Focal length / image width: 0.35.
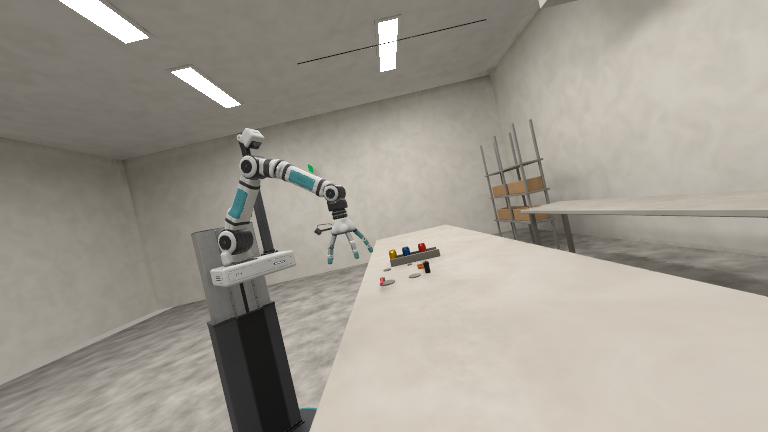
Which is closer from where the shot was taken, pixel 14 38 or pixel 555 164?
pixel 14 38

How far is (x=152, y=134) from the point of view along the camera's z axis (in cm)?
673.0

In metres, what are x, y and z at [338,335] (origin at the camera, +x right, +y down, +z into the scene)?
(-0.514, 1.351, 3.270)

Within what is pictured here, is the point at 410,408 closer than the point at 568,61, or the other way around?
the point at 410,408

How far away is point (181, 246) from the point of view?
7.891m

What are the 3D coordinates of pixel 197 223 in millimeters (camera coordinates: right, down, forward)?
(-5078, 204, 7876)

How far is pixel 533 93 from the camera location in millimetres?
5969

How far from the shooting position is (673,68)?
324.6 cm

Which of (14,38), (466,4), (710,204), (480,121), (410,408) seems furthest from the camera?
(480,121)

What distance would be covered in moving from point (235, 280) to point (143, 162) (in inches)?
356.62

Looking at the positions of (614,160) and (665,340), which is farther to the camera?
(614,160)

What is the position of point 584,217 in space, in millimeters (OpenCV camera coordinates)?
(3659, 27, 5278)

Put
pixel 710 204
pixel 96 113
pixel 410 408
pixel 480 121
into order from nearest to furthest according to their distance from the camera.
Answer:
pixel 410 408
pixel 710 204
pixel 96 113
pixel 480 121

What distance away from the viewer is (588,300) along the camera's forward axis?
0.874 meters

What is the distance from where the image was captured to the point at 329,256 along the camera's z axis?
108.8 centimetres

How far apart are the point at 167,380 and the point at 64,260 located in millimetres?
5208

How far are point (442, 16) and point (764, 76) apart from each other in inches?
153.29

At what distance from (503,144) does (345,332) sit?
7856 mm

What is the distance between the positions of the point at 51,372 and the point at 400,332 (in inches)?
253.12

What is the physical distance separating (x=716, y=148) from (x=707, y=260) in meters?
1.171

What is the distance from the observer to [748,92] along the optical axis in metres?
2.666

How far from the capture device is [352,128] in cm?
779.5

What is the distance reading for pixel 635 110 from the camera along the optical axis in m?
3.814
